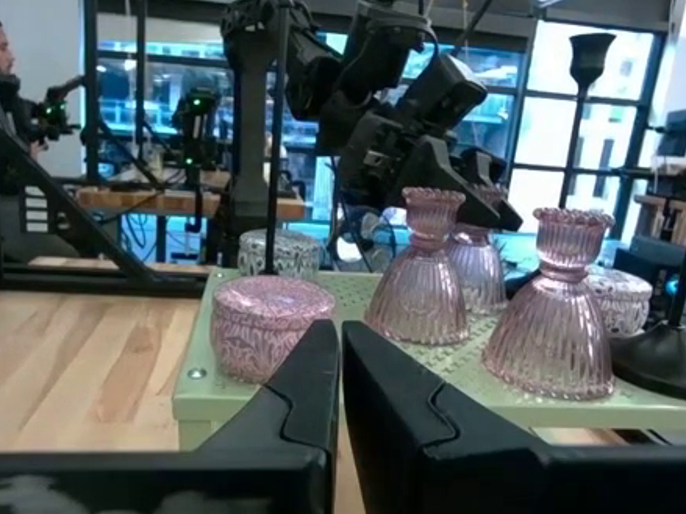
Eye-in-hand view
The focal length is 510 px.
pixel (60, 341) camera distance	21.9 inches
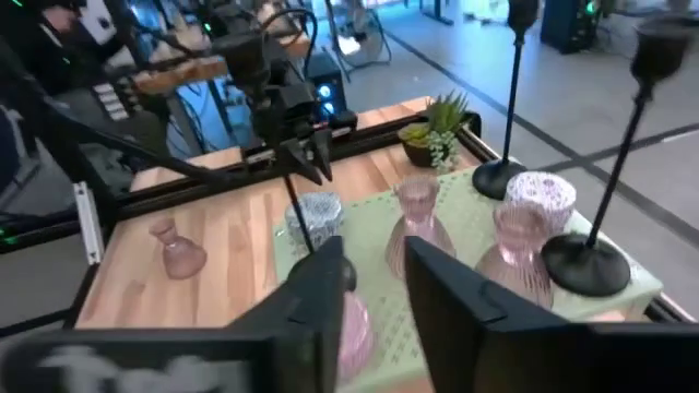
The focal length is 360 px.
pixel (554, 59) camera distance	116.5 inches
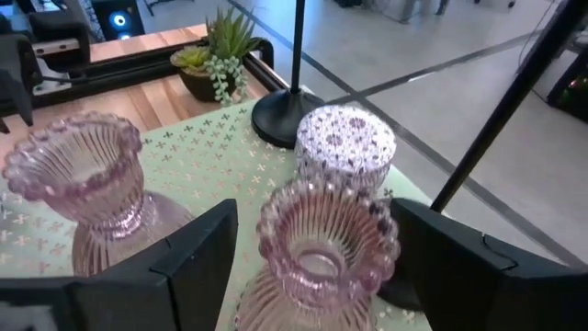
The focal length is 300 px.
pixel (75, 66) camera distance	12.7 inches
